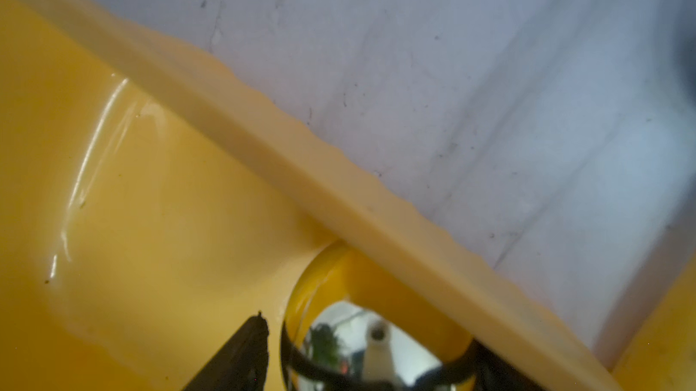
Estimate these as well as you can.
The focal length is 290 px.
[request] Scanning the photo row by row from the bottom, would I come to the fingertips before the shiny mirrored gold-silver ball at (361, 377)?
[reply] No
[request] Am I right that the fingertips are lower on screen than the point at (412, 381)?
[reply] No
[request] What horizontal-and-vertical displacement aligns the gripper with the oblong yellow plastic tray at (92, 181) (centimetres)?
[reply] Left 11.7 centimeters, then up 2.8 centimeters
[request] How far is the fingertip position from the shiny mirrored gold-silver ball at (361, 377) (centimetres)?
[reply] 2.0 centimeters
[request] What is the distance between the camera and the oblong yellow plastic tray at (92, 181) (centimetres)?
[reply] 12.3 centimeters
